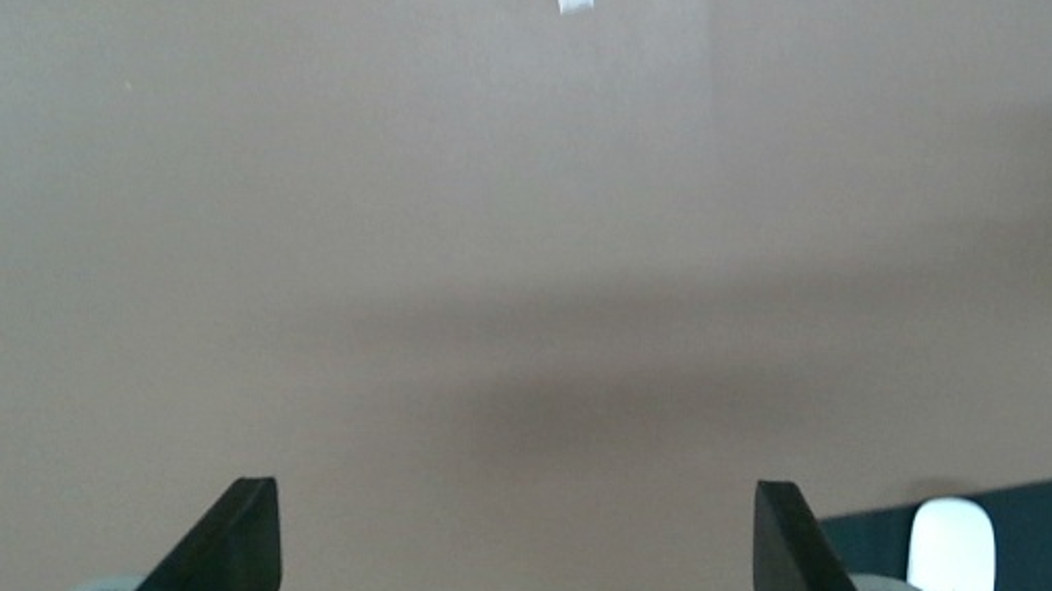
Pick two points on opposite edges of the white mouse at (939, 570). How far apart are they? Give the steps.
Real size ≈ 6.0 cm
Edge pixels: (907, 570), (994, 570)
Apparent size = 994 - 907 = 87 px
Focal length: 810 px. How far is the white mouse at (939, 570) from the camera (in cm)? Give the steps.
Distance from the camera = focal length × real size / apparent size = 810 × 6.0 / 87 = 55.9 cm
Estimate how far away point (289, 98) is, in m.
0.57
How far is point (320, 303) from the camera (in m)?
0.59
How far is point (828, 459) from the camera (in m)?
0.58
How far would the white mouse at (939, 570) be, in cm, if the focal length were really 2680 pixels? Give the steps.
Distance from the camera = focal length × real size / apparent size = 2680 × 6.0 / 87 = 184.8 cm
